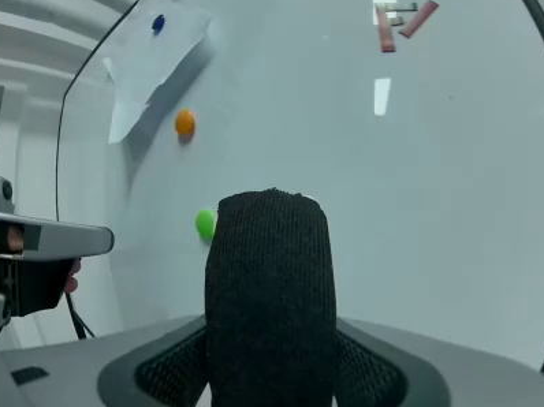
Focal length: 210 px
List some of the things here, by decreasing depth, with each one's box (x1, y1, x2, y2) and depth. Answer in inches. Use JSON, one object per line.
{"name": "orange round magnet", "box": [175, 108, 195, 135], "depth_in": 8.1}
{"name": "green round magnet", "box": [195, 209, 216, 240], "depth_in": 7.9}

